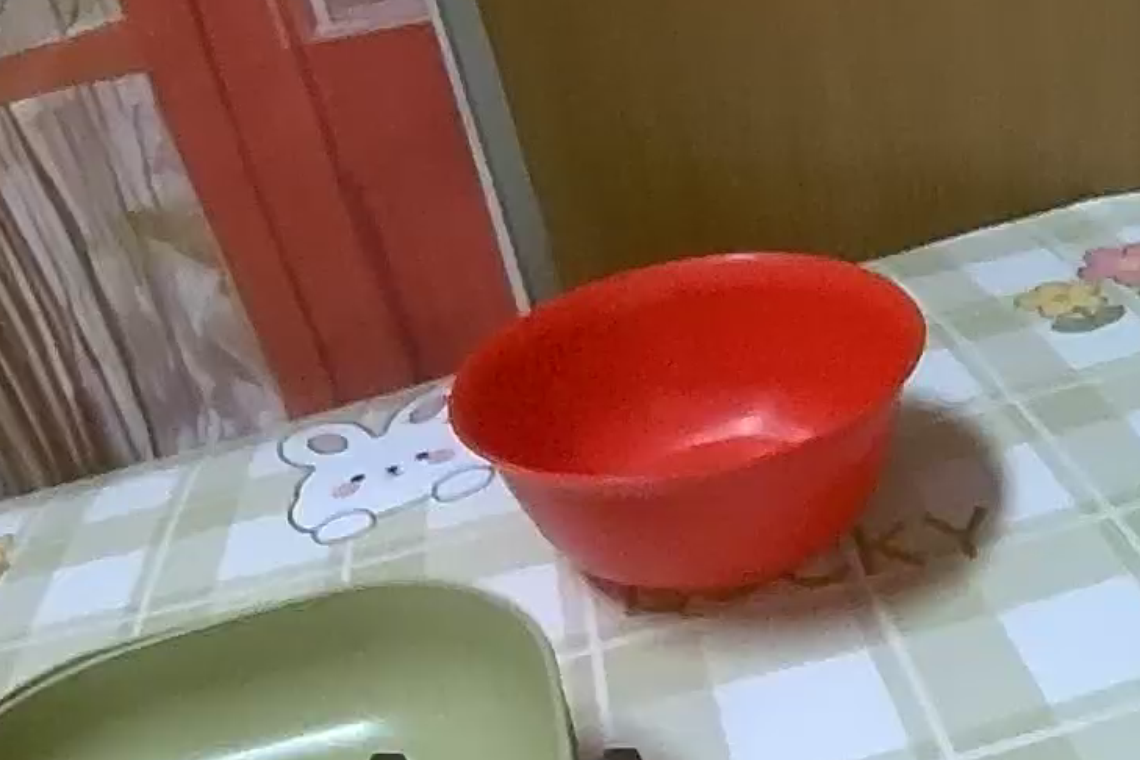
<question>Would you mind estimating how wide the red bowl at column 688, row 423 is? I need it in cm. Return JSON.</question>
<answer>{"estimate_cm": 10.6}</answer>
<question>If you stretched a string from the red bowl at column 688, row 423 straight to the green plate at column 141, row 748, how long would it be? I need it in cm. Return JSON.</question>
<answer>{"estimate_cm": 18.2}</answer>
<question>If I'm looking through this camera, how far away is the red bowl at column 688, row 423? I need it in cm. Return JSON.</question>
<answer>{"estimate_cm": 33.4}</answer>
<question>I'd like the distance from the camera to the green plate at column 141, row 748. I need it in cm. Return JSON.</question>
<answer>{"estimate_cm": 22.6}</answer>
